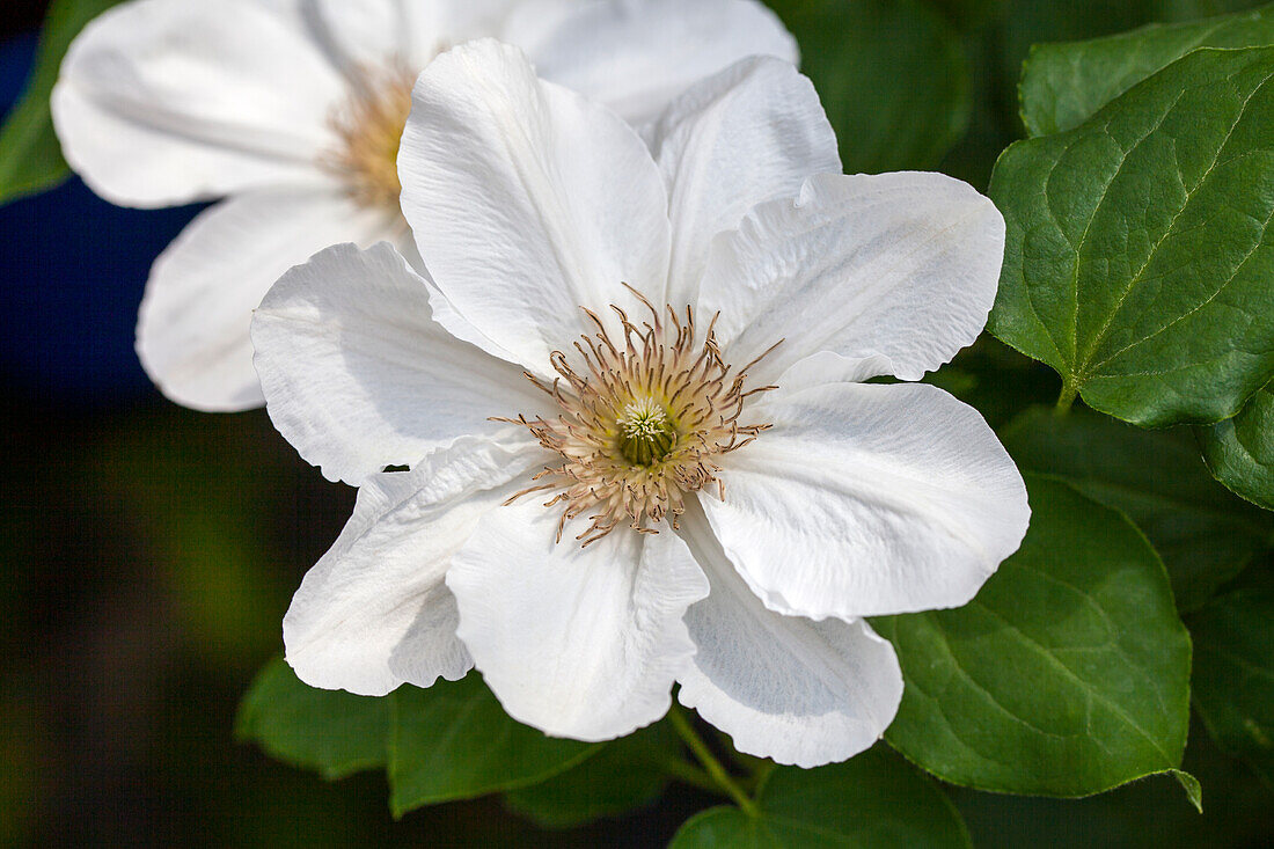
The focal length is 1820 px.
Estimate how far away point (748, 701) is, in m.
0.285
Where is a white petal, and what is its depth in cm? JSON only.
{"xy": [526, 202], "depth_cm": 29.8}
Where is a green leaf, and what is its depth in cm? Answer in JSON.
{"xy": [1052, 663], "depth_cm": 29.9}
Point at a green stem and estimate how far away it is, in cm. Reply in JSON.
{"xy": [710, 761], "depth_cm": 35.5}
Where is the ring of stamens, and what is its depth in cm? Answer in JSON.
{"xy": [638, 422], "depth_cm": 31.3}
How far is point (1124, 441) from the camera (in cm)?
34.6
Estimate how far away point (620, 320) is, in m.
0.307
